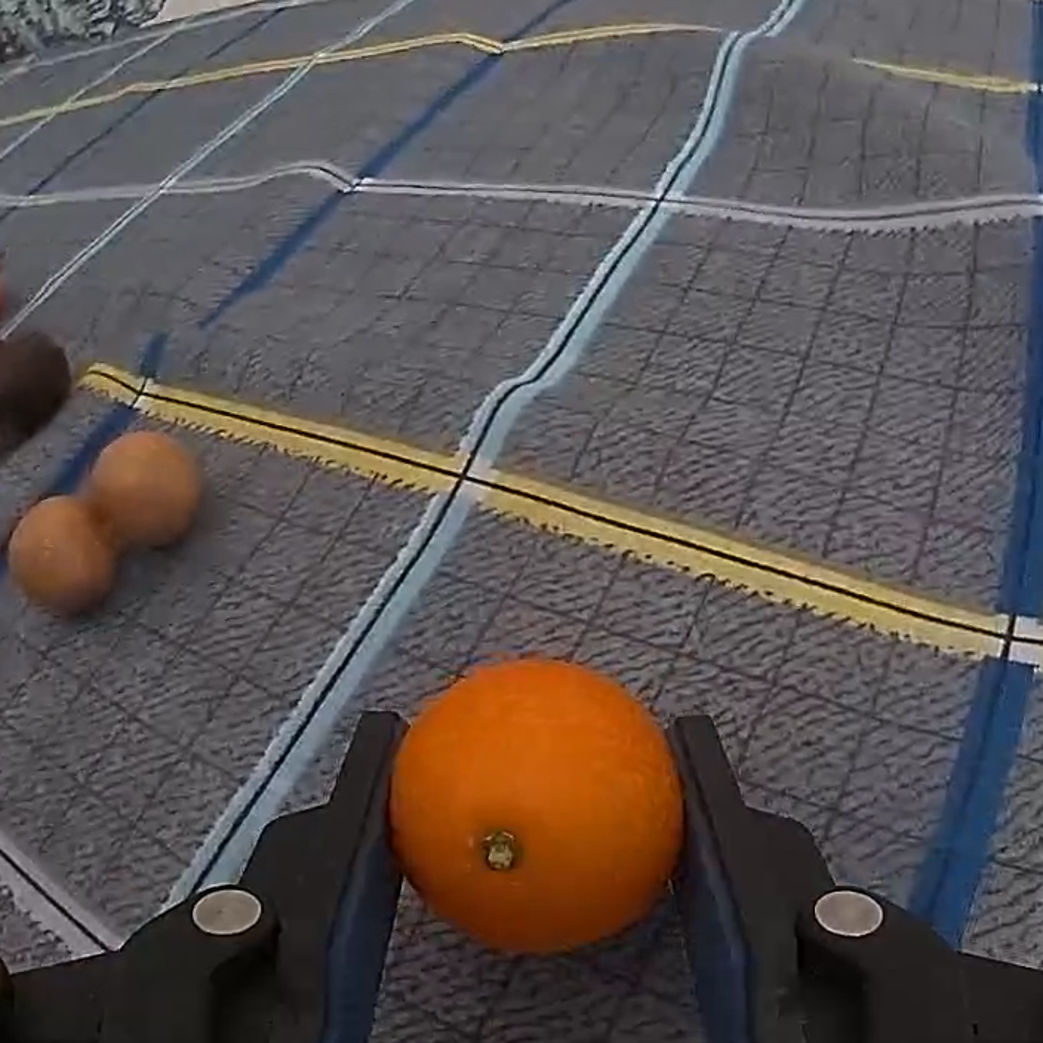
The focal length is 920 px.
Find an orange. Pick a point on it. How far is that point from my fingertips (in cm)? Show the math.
Where the fingertips would meet: pixel (538, 751), depth ~ 12.9 cm
Orange: pixel (537, 809), depth ~ 9.0 cm
Forward = object depth - fingertip depth = 9.0 - 12.9 = -3.9 cm
Right of the fingertips ~ 0.0 cm
Down from the fingertips ~ -0.5 cm
Straight-line distance = sqrt(forward**2 + right**2 + down**2) = sqrt((-3.9)**2 + 0.0**2 + (-0.5)**2) = 3.9 cm
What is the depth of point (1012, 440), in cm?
15.4
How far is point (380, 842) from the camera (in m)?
0.094
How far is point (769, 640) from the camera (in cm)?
14.1
